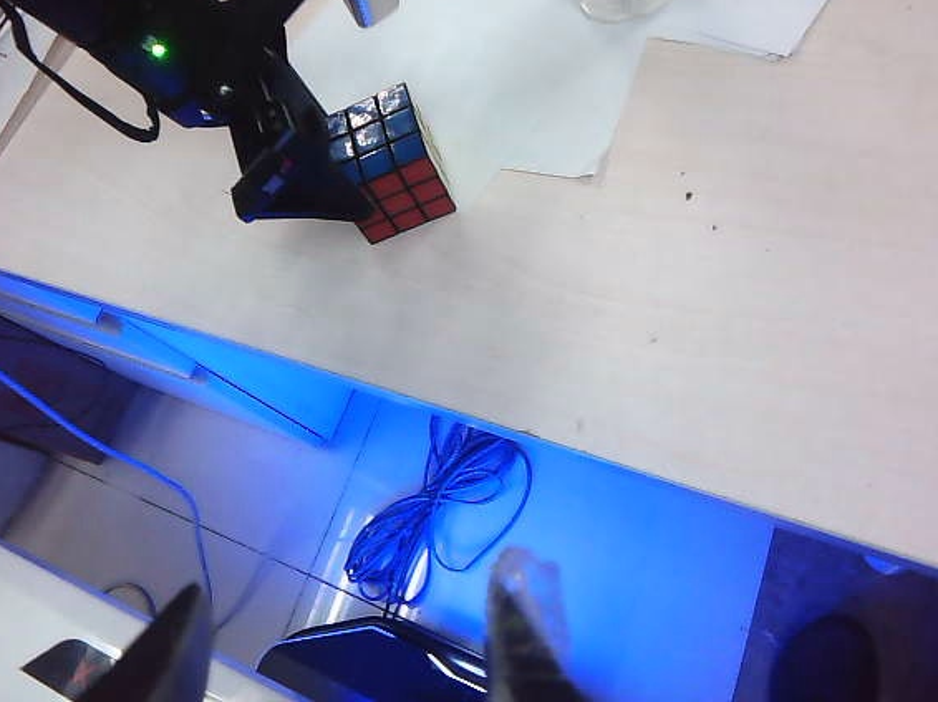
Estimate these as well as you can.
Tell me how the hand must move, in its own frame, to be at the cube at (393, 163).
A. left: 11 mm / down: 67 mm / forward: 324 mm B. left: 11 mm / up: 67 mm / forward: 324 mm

A. left: 11 mm / down: 67 mm / forward: 324 mm

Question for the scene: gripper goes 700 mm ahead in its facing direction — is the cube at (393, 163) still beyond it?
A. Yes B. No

B. No

